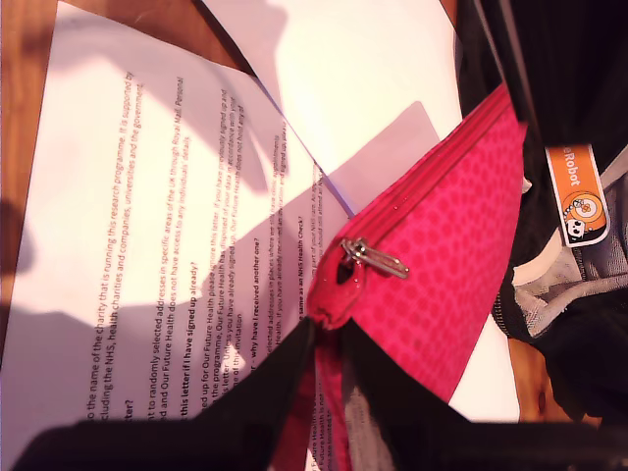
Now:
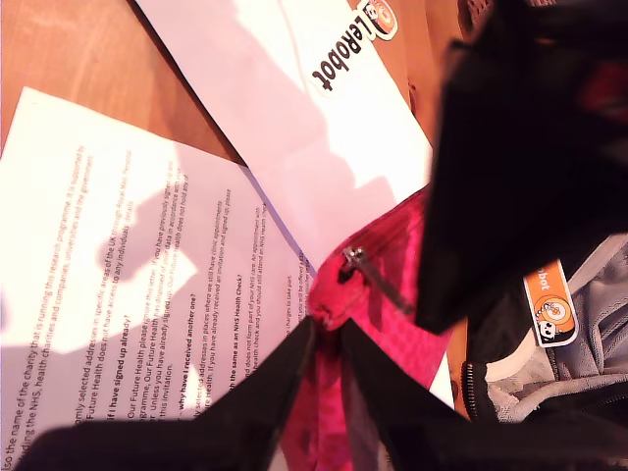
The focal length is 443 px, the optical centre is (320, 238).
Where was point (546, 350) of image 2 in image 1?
[572, 250]
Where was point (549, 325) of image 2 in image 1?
[577, 223]
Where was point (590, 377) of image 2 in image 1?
[620, 275]
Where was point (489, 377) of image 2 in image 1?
[516, 281]
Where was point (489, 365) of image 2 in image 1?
[516, 269]
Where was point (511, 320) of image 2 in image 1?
[538, 221]
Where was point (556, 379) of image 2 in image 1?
[584, 279]
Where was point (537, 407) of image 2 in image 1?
[564, 309]
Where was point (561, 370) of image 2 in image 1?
[589, 269]
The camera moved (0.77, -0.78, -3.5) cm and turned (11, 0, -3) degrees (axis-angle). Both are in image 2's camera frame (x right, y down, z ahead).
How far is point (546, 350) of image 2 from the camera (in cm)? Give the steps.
Match in image 1: (572, 250)
Lens distortion: small
Corrected for the turn = (572, 250) rotated by (-11, 0, 3) degrees = (576, 350)
Shift in x = 576 − 546 = 30 px
Pixels from centre = 576 − 320 = 256 px
Depth = (focal length × move right − pixels from centre × move ahead) / shift = (443 × 0.77 − 256 × (-3.5)) / 30 = (341.11 − (-896)) / 30 = 1237.11 / 30 = 41.2 cm
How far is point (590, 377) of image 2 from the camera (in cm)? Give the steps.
Match in image 1: (620, 275)
Lens distortion: small
Corrected for the turn = (620, 275) rotated by (-11, 0, 3) degrees = (627, 380)
Shift in x = 627 − 590 = 37 px
Pixels from centre = 627 − 320 = 307 px
Depth = (focal length × move right − pixels from centre × move ahead) / shift = (443 × 0.77 − 307 × (-3.5)) / 37 = (341.11 − (-1074.5)) / 37 = 1415.61 / 37 = 38.3 cm
